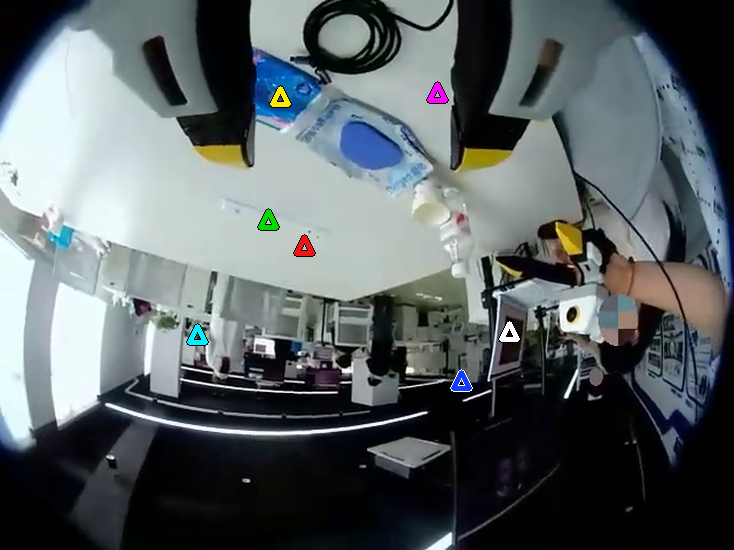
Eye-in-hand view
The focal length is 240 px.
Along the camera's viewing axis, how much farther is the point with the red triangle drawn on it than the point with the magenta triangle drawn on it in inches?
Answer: approx. 18.5 inches
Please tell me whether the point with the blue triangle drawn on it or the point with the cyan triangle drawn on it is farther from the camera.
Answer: the point with the blue triangle drawn on it
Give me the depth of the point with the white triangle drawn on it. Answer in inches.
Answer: approx. 24.8 inches
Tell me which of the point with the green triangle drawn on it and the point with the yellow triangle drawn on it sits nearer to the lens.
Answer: the point with the yellow triangle drawn on it
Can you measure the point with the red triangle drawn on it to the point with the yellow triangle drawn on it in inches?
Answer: approx. 19.4 inches
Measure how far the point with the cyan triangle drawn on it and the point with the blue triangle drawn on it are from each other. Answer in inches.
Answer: approx. 242.5 inches
